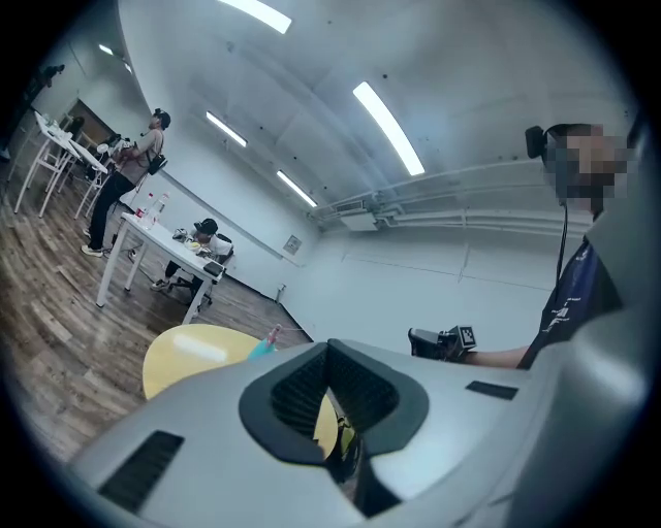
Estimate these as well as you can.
What is the depth value of the bottle located at (265, 344)?

0.47m

Going by depth from the camera, is pixel (374, 217) the nearer one relative to pixel (401, 174)? Write 1 for yes and 0 for no.

0

I want to know how far pixel (463, 256) is from the camera.

2.08m

